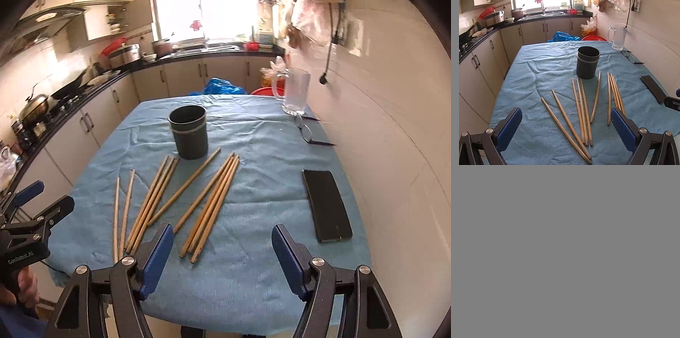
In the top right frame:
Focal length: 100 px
real length of the upright dark grey cylindrical holder at (588,62)	12.5 cm.
the upright dark grey cylindrical holder at (588,62) span across	7.1 cm.
